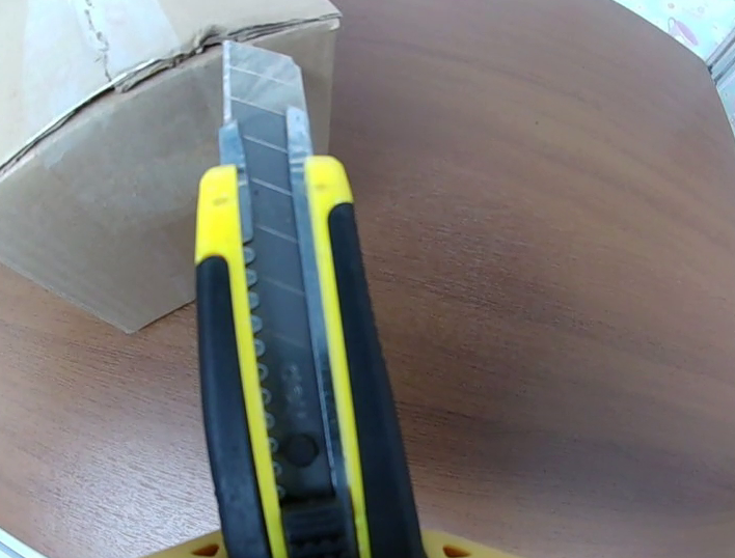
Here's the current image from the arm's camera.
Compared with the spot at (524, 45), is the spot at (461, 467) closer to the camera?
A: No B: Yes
B
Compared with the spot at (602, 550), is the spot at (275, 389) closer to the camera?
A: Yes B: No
A
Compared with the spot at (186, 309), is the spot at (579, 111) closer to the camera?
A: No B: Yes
A
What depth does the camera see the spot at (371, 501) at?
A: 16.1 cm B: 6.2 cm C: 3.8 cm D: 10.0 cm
B
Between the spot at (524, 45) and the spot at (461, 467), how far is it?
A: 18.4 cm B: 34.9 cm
B
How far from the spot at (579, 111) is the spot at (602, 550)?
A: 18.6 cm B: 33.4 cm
B
